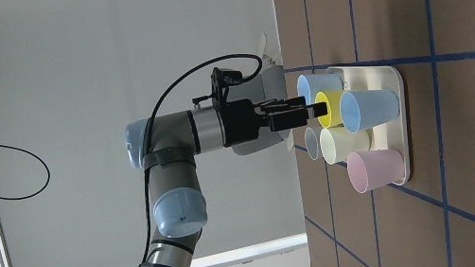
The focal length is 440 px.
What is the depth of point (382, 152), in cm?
80.9
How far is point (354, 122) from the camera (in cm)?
79.5
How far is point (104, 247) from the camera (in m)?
2.071
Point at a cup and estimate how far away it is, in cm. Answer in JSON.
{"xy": [375, 169], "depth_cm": 78.3}
